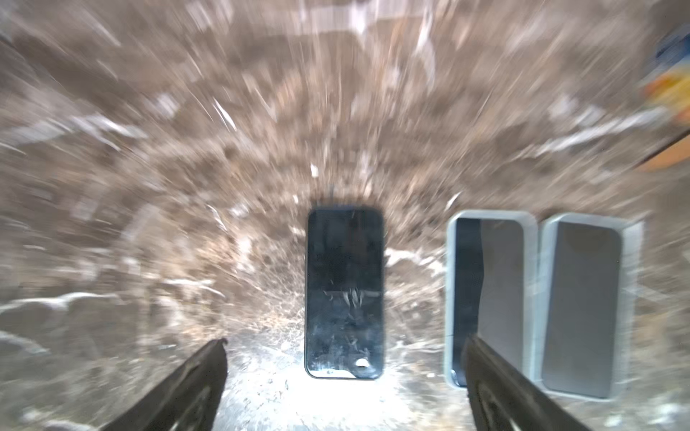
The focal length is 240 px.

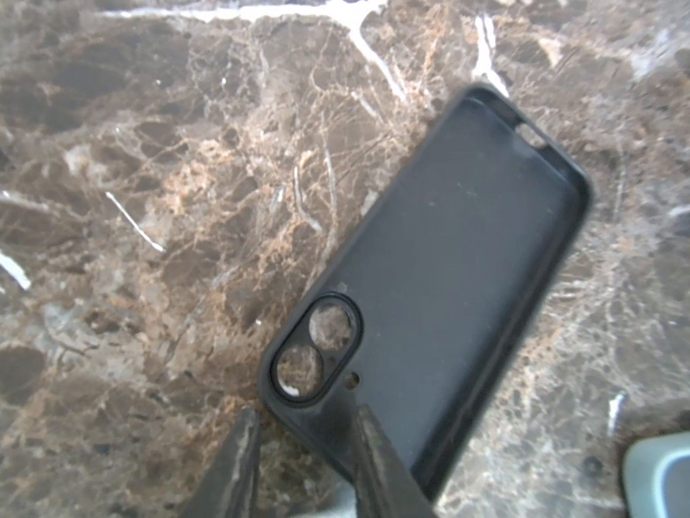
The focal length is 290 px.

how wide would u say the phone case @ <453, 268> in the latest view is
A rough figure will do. The phone case @ <453, 268> in the latest view: about 3 in.
